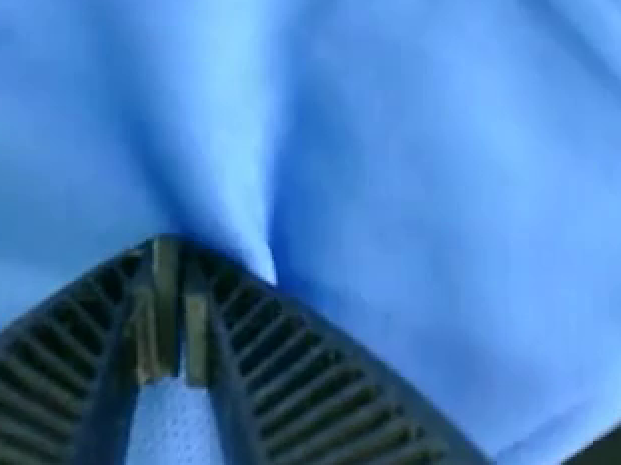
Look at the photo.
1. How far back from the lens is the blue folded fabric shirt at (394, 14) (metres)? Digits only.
0.117
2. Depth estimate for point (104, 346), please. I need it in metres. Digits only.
0.108
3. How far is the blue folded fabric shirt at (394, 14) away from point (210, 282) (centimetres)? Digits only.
4.3
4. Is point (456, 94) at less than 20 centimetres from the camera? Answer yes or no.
yes
